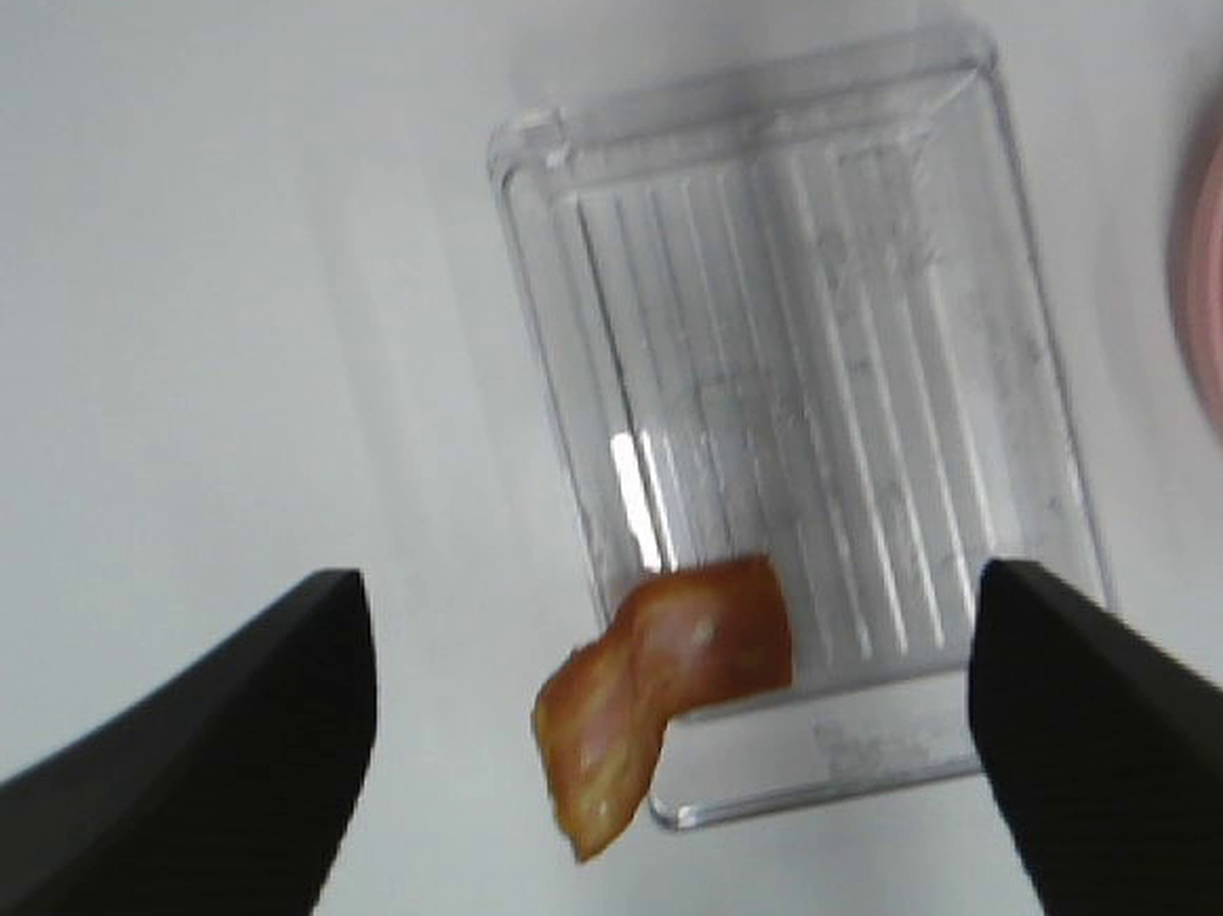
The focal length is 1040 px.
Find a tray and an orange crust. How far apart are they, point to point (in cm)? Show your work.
Tray: pixel (779, 283), depth: about 31.4 cm
Orange crust: pixel (699, 636), depth: about 31.5 cm
Difference across the image: about 11.0 cm
Depth difference = 31.5 - 31.4 = 0.1 cm
Total distance = sqrt(difference across the image^2 + depth difference^2) = sqrt(11.0^2 + 0.1^2) = 11.0 cm
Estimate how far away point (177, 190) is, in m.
0.314
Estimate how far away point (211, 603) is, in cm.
32.1
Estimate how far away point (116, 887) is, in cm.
6.7
